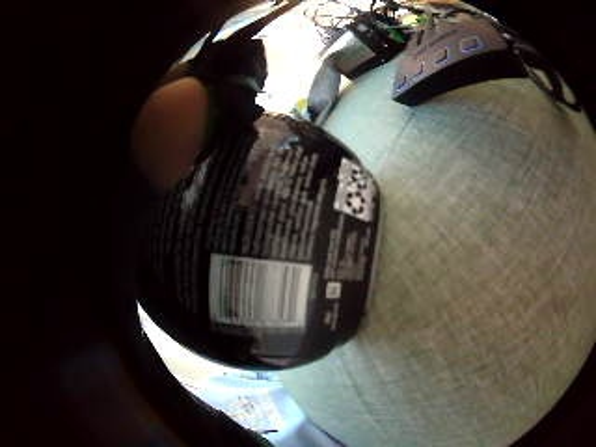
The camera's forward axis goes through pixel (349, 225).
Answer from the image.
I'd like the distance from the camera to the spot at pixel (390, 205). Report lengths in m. About 0.084 m
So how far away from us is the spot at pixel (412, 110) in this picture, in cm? About 7.9 cm
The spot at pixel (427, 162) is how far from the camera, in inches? About 2.7 in
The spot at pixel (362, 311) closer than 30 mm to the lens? No
